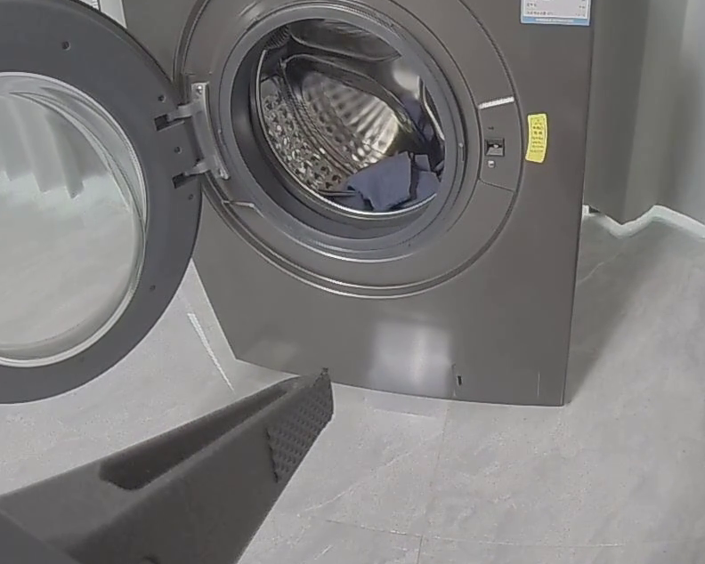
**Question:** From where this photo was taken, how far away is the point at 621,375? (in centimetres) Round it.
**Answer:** 72 cm.

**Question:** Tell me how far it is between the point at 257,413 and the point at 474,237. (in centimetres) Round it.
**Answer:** 48 cm.

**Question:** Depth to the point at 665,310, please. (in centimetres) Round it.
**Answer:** 79 cm.

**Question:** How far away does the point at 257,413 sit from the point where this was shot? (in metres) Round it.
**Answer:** 0.10 m.

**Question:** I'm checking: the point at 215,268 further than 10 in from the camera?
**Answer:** Yes.

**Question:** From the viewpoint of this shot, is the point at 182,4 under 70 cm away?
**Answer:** Yes.

